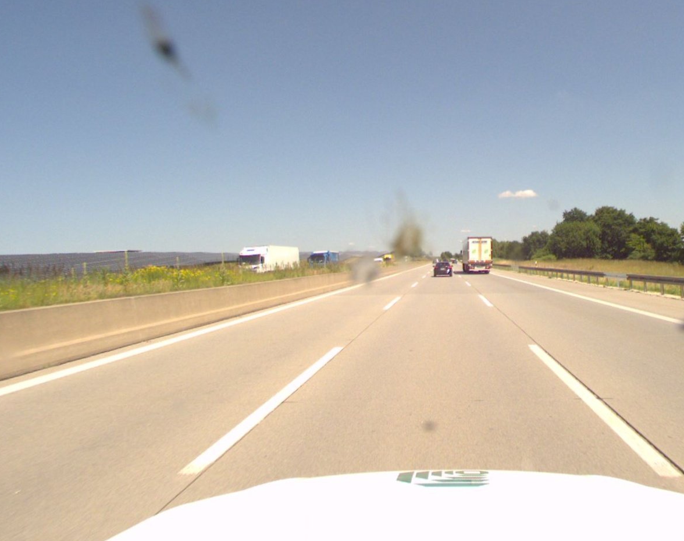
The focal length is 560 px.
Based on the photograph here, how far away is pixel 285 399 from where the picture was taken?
660cm

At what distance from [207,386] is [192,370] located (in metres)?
1.35

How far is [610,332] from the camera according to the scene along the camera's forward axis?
35.4 feet

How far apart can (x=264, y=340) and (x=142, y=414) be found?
223 inches

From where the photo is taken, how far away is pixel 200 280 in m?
17.4

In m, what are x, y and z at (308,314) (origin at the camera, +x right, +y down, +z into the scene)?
(-0.87, 1.30, 17.39)

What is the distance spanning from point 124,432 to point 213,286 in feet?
37.6

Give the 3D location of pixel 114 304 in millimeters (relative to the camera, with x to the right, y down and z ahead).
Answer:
(-4167, 629, 11579)

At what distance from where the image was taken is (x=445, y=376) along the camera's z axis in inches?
294

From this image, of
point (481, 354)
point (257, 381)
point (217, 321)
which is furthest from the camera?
point (217, 321)

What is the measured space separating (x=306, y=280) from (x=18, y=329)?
17237 millimetres

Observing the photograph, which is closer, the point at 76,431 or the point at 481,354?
the point at 76,431

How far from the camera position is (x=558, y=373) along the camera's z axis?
7.20 m

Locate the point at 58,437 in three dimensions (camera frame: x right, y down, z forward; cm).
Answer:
(-251, 149, 570)

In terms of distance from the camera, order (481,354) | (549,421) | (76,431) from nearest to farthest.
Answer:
(549,421)
(76,431)
(481,354)

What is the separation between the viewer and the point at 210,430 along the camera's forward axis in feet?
18.2

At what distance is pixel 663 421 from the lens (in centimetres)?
483

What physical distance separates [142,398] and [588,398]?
5188mm

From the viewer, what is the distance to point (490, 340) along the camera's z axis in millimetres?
10526

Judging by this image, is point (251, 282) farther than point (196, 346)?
Yes

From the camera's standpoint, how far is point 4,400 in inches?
292

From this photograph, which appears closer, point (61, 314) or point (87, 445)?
point (87, 445)

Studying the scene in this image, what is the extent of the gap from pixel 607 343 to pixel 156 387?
726 centimetres
